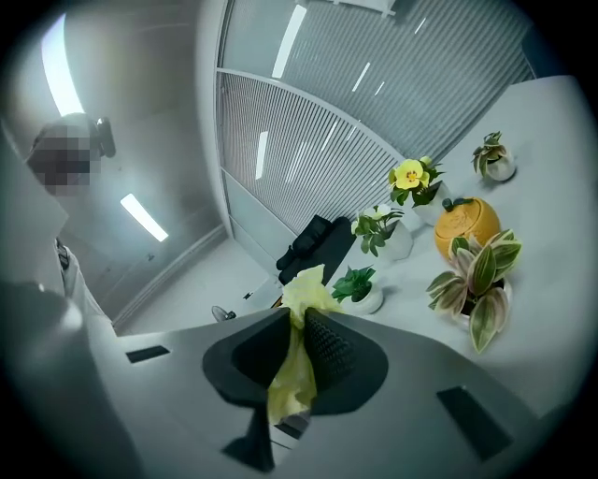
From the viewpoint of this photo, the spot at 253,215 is 192.1 cm away.
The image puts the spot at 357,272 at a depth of 26.8 cm.
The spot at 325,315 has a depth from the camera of 9.0 cm.
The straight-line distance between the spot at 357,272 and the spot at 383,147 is 62.5 cm.
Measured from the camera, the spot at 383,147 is 53.0 cm away.
